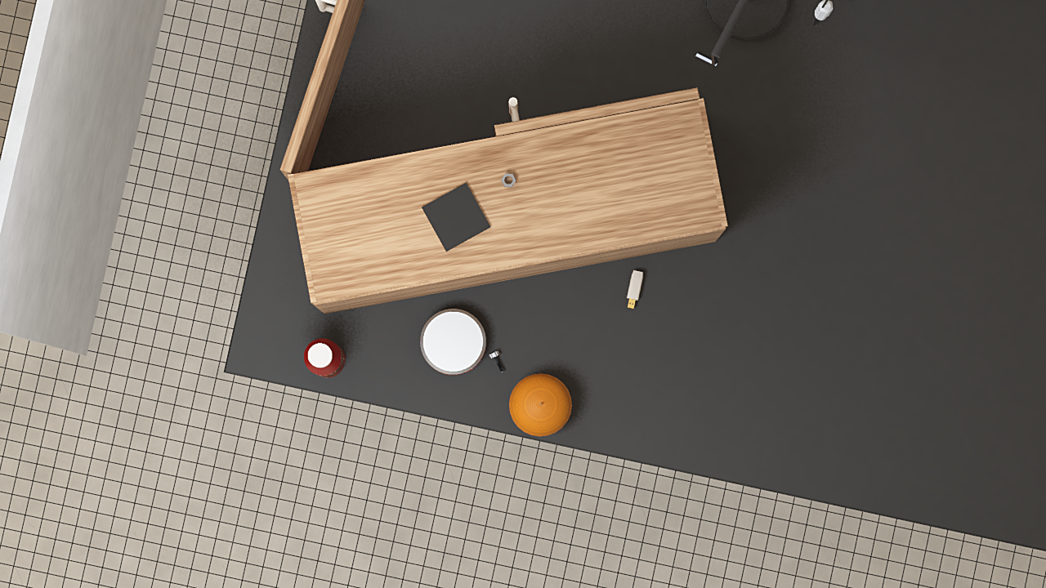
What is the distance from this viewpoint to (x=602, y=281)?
402.6 cm

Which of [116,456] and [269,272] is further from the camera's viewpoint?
[116,456]

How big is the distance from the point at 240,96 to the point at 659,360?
1118 mm

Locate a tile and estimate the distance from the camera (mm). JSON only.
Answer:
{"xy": [456, 217], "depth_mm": 3822}

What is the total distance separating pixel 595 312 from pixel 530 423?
18.1 centimetres

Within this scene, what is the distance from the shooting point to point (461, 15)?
159.32 inches

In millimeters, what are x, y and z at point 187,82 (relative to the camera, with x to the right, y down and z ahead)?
(-527, -333, 4862)

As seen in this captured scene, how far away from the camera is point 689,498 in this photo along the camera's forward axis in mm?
4824

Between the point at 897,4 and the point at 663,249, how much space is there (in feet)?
1.476

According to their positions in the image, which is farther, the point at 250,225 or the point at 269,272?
the point at 250,225

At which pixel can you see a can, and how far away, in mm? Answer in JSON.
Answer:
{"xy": [453, 341], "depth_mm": 3986}

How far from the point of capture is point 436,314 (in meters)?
3.990

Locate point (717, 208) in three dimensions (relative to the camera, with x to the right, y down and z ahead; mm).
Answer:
(240, -106, 3828)

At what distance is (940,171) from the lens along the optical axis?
403.5 cm

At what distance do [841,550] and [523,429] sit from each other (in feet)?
3.316

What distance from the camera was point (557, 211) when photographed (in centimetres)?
382.7

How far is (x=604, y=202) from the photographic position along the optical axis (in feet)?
12.559

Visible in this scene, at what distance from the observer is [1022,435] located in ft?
13.172

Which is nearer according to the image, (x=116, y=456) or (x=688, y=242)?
(x=688, y=242)
